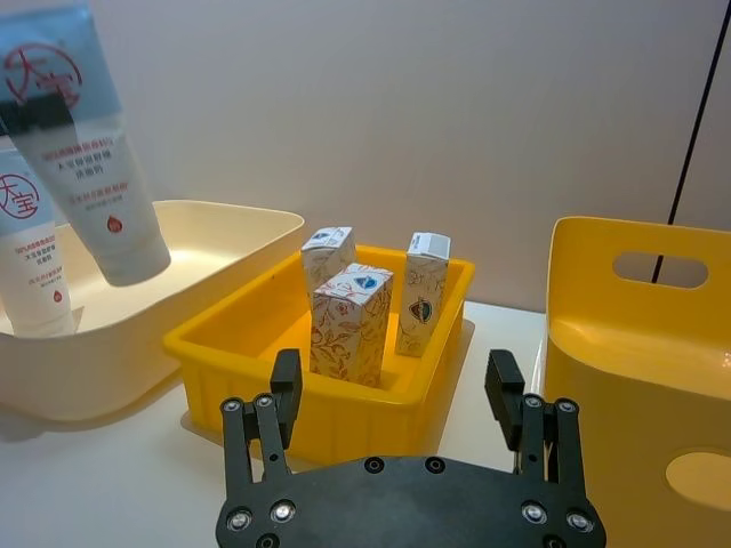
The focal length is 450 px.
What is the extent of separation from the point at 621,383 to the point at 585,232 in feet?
0.934

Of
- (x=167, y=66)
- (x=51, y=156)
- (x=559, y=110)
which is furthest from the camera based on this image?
(x=167, y=66)

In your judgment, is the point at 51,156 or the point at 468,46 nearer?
the point at 51,156

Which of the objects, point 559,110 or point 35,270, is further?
point 559,110

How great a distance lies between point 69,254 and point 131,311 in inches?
4.36

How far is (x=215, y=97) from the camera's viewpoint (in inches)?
22.18

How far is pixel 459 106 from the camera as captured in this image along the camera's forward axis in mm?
463

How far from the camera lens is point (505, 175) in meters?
0.471

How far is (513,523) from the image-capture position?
0.342 ft

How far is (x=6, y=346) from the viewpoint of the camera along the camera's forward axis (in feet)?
0.942

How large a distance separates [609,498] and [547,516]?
0.143 m

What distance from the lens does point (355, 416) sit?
0.255 meters

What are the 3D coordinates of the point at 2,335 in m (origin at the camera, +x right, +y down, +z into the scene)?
(-0.232, 0.039, 0.282)

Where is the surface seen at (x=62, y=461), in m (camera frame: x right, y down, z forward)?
(-0.200, 0.123, 0.291)

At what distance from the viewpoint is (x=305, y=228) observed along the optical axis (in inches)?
23.03

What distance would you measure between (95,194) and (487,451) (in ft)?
1.037

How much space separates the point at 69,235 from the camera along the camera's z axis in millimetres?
514

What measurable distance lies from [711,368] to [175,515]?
0.457 metres

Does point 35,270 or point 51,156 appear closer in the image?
point 51,156

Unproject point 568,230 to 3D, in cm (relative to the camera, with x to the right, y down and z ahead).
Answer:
(19.5, -4.3, 43.5)

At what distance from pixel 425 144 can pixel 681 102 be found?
23.6cm

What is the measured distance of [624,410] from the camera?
19.4 cm

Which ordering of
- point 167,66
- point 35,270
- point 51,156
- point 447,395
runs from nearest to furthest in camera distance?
point 51,156 → point 447,395 → point 35,270 → point 167,66
